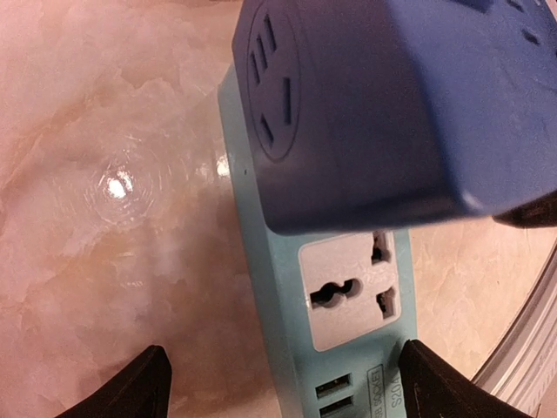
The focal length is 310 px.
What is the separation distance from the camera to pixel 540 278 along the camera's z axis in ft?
0.631

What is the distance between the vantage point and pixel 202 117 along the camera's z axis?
4.16 inches

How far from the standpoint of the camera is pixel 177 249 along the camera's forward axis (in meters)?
0.101

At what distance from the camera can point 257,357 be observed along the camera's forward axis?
0.109 metres

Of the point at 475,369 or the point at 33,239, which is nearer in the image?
the point at 33,239

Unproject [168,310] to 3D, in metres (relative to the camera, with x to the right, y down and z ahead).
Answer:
(-0.039, 0.035, 0.099)

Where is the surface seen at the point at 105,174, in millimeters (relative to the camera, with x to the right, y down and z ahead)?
(-59, -12, 94)

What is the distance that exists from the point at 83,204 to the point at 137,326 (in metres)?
0.046

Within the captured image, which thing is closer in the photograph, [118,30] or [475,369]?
[118,30]

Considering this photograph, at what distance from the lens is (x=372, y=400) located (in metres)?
0.090

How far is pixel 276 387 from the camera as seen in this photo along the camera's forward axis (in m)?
0.107

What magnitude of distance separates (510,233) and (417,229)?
99 millimetres

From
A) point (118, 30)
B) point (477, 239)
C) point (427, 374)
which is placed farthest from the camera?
point (477, 239)

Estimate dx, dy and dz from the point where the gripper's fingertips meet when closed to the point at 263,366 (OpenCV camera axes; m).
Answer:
(-0.008, 0.011, 0.016)

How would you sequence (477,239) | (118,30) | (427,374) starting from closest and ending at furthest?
(427,374) → (118,30) → (477,239)

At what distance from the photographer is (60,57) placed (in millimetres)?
87

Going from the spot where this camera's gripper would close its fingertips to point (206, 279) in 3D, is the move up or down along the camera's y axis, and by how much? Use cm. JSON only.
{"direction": "up", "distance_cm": 2.6}

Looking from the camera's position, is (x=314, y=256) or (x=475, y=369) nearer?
(x=314, y=256)

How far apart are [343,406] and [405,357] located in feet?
0.088

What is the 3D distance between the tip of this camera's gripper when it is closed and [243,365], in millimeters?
22

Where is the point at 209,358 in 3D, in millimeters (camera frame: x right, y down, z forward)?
(-26, 55, 103)

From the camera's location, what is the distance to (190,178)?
0.104 meters

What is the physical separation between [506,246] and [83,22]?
0.264 meters

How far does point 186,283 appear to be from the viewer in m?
0.102

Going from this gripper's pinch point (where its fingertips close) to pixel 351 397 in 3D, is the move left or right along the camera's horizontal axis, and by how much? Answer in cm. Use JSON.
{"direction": "right", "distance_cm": 2.3}

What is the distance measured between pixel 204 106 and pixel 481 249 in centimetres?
16.9

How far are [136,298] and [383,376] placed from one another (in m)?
0.090
